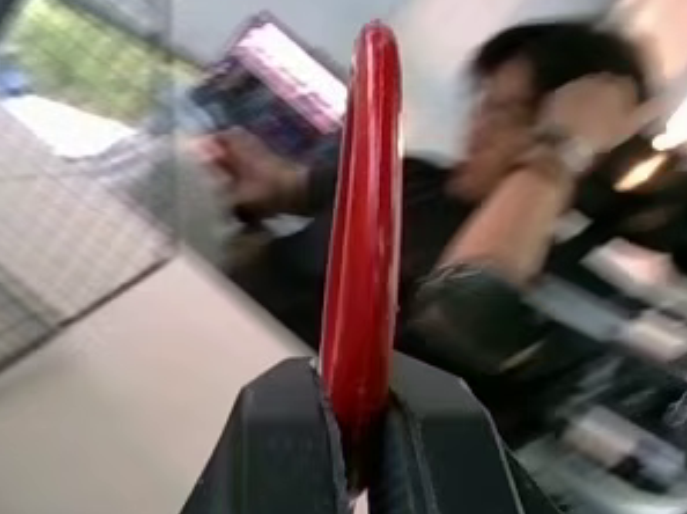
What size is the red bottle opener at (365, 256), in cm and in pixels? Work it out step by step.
True size ≈ 4.5 cm
Edges: (347, 466), (385, 25)
Size in the image = √((385 - 347)² + (466 - 25)²) = 443 px
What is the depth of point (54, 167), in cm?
68.6
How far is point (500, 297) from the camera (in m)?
0.27
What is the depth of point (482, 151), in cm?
99.1
